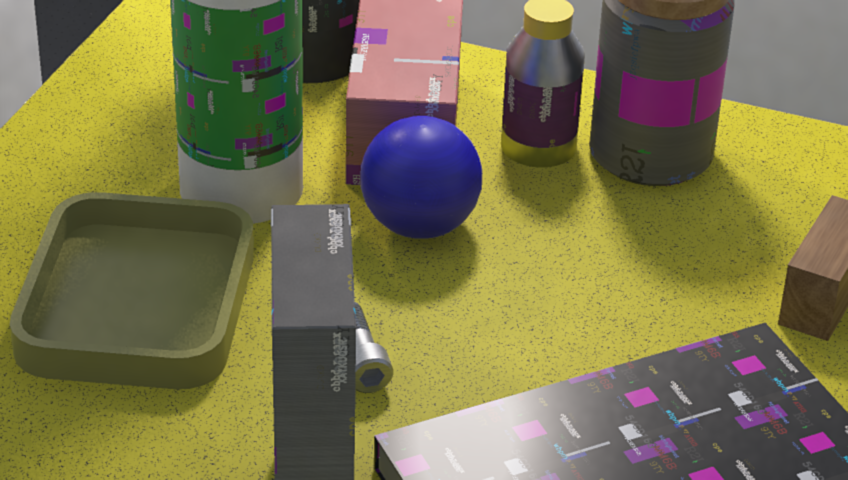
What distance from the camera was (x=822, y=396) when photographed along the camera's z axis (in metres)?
1.099

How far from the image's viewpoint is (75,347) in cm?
111.6

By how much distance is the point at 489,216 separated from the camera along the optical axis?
126.0 cm

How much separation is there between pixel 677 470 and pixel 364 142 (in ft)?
1.053

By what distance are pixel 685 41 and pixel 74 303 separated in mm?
388

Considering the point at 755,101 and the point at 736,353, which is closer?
the point at 736,353

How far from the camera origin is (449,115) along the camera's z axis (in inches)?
49.07

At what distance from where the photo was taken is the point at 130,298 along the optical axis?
1.182 metres

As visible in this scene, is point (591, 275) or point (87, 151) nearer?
point (591, 275)

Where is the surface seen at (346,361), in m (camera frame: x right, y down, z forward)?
(-0.035, 0.055, 0.929)

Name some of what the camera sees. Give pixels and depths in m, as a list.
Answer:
- box (400, 69): 1.269 m
- bolt (370, 358): 1.112 m

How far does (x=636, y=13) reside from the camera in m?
1.222

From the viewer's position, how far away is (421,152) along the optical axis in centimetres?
119.3

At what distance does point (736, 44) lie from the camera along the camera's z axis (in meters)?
1.746

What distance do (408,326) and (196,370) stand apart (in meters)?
0.128

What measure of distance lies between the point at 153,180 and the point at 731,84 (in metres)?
0.660

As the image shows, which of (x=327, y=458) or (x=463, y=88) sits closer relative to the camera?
(x=327, y=458)

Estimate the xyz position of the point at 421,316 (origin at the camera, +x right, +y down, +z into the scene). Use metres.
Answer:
(-0.001, 0.044, 1.181)
